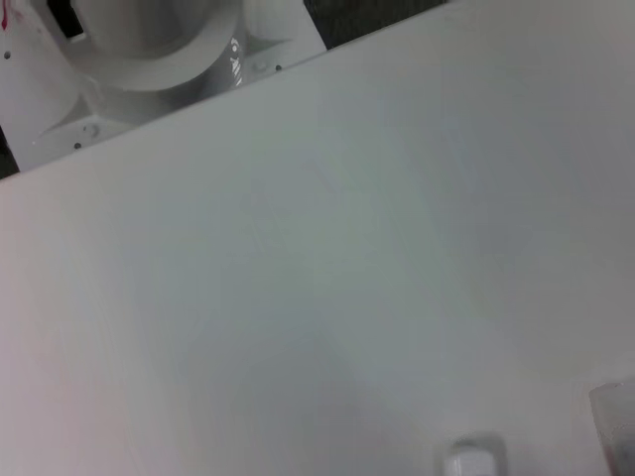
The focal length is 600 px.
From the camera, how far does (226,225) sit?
0.635 ft

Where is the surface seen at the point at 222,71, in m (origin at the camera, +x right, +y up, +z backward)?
(-0.111, 0.184, -0.664)

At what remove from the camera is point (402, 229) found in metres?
0.201

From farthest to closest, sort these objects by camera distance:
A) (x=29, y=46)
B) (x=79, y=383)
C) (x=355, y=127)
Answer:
(x=29, y=46) > (x=355, y=127) > (x=79, y=383)

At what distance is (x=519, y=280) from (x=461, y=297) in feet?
0.070

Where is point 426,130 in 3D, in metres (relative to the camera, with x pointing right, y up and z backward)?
(0.036, 0.038, -0.210)

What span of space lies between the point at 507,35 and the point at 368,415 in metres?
0.144

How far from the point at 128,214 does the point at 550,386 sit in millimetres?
147

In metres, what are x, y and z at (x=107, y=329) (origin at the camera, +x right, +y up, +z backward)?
(-0.065, -0.027, -0.183)

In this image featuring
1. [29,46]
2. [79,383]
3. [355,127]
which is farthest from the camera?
[29,46]

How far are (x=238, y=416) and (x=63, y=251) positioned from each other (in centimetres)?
7.4

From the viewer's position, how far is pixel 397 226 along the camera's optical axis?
0.661 ft

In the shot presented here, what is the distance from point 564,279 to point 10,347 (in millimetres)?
177

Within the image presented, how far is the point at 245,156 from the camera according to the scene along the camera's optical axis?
0.199 m

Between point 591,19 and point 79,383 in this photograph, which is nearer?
point 79,383

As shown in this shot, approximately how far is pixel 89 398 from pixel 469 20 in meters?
0.180

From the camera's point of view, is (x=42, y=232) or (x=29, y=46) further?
(x=29, y=46)

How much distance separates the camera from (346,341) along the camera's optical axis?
0.191 metres

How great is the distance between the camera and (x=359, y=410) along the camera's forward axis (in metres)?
0.188

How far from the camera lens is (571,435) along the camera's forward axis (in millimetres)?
195

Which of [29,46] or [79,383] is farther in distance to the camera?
[29,46]

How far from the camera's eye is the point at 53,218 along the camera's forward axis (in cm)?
18.7

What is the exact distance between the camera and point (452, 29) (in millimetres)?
218
